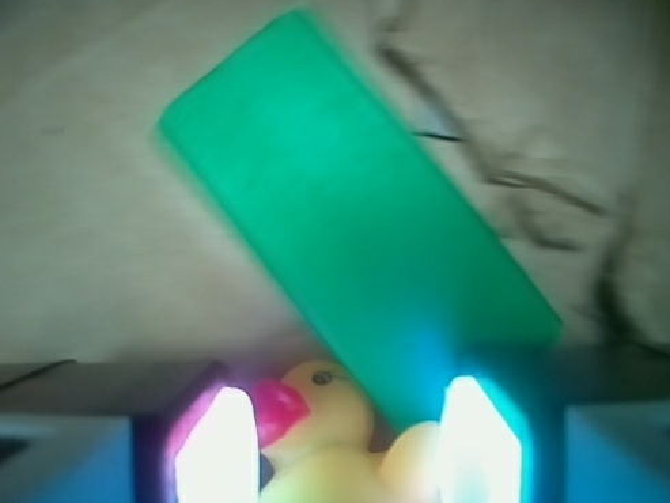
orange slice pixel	Orange slice not found
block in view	Yep
